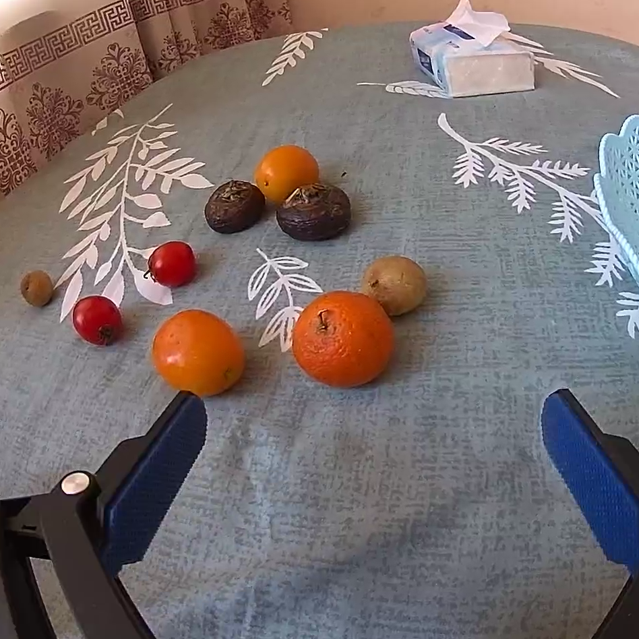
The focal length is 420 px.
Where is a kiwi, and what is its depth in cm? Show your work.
Pixel: (394, 283)
Edges: (372, 262), (421, 305)
Size in pixels = sqrt((421 - 372)**2 + (305 - 262)**2) = 65 px
Actual size ~ 2.8 cm
Depth = focal length * actual size / size in pixels = 420 * 2.8 / 65 = 18.1 cm
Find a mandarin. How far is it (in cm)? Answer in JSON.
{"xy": [342, 338], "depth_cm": 14.6}
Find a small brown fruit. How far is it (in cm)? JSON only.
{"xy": [37, 286], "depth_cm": 21.5}
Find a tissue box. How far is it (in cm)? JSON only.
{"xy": [473, 62], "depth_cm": 32.8}
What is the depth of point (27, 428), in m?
0.151
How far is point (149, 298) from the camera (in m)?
0.216
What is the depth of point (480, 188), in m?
0.246
